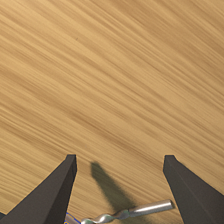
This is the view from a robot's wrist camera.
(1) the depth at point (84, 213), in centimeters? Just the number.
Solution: 20.8
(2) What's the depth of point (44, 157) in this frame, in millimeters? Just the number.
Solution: 180
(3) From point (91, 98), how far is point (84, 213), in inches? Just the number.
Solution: 6.1
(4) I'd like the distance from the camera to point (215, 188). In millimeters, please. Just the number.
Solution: 196
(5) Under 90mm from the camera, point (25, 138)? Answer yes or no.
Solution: No
